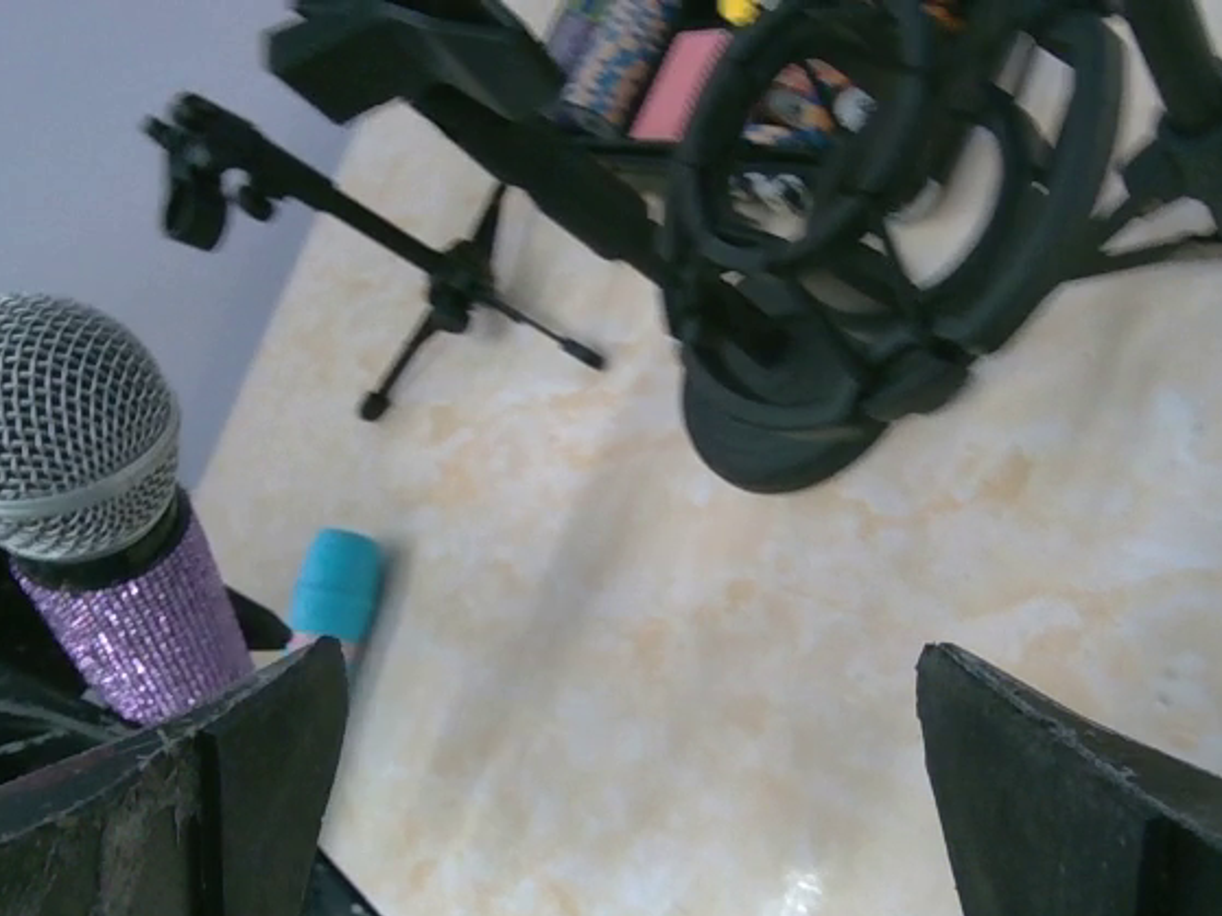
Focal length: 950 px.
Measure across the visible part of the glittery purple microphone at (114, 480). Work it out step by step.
Physical size ≈ 4.9 cm
Edge pixels: (13, 566), (178, 427)
Size in pixels = √((178 - 13)² + (566 - 427)²) = 216 px
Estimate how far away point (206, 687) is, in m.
0.250
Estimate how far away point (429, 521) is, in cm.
54.0
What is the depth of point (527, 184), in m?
0.287
